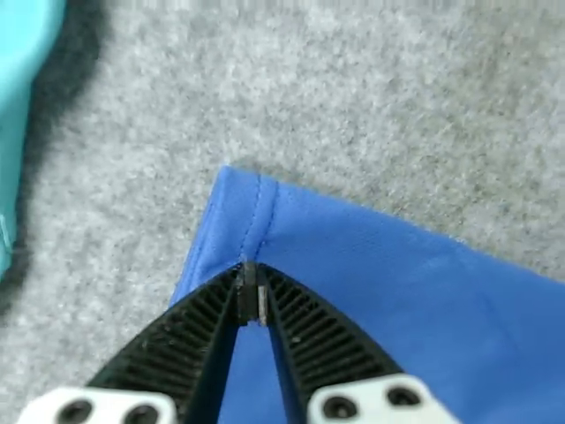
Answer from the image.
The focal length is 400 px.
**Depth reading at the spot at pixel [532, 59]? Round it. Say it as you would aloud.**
Five inches

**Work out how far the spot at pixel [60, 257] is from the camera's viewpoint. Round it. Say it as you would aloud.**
Five inches

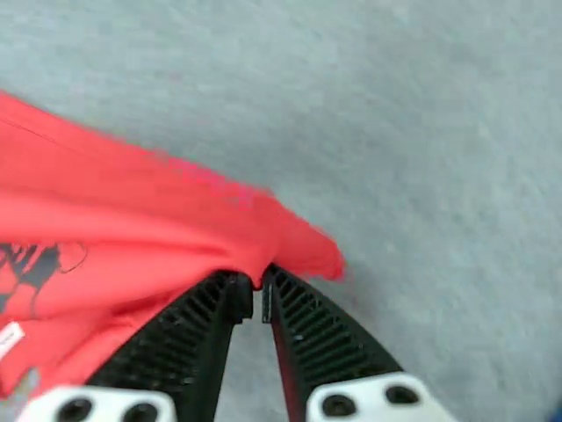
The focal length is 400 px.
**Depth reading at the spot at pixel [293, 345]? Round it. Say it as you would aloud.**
Four inches

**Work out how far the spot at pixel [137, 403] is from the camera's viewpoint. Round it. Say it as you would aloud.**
Three inches

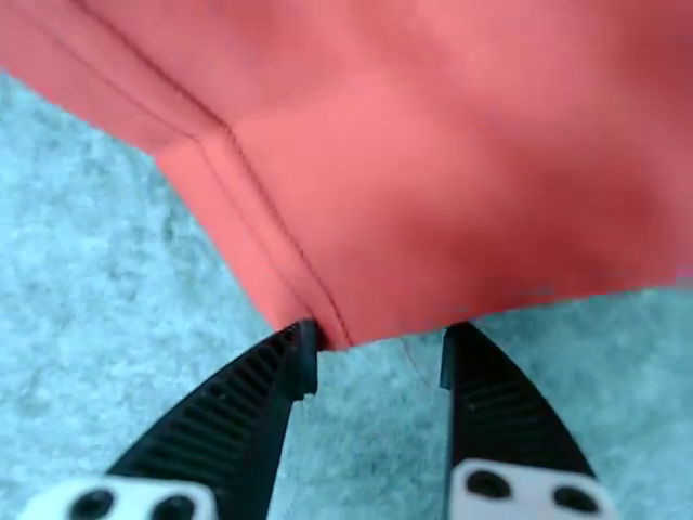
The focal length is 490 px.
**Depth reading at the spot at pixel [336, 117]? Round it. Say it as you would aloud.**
Four inches

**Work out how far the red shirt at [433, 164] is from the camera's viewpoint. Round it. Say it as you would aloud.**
Five inches

